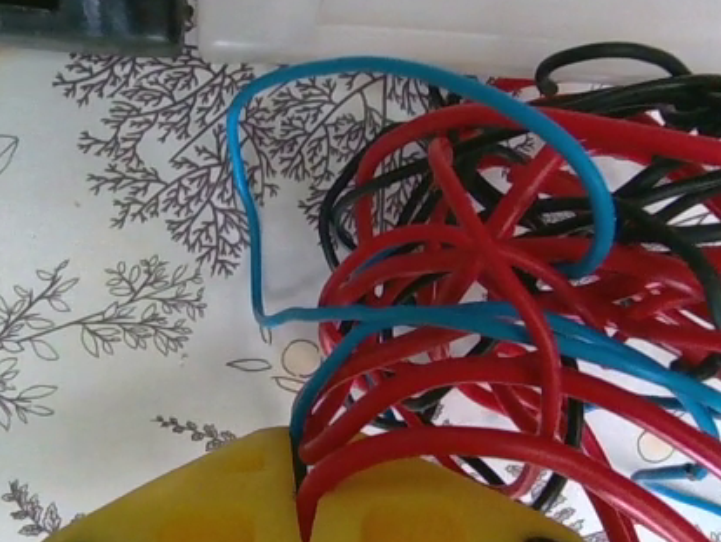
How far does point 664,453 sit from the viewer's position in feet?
0.468

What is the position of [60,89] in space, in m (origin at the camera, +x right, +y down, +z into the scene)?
(-0.052, -0.031, 0.111)

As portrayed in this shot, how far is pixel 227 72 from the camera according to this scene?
0.382 feet

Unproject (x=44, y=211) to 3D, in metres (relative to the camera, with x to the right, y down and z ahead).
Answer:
(-0.055, -0.010, 0.113)

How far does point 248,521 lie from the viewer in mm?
71

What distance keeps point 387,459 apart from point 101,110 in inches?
3.05

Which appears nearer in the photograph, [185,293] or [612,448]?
[185,293]

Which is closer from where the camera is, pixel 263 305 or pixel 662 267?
pixel 662 267

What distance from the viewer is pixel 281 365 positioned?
125 millimetres

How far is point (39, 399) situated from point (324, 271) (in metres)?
0.056

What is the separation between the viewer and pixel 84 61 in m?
0.111

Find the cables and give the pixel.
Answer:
(551,271)

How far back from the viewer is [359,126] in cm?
12.2

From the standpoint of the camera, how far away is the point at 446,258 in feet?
0.290

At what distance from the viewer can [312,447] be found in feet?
0.272

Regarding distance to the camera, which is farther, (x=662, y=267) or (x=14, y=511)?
(x=14, y=511)
